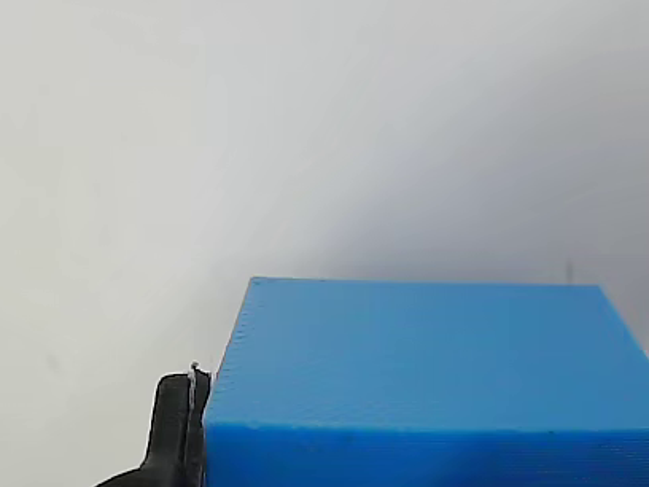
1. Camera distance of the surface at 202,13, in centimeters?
Estimated at 18.1 centimeters.
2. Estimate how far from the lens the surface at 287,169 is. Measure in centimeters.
Close to 18.6 centimeters.
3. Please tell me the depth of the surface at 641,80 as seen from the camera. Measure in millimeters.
Its depth is about 181 millimeters.
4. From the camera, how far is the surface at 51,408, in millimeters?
Approximately 198 millimeters.
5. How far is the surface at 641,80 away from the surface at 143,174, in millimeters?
Around 88 millimeters.
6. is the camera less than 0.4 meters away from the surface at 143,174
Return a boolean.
True
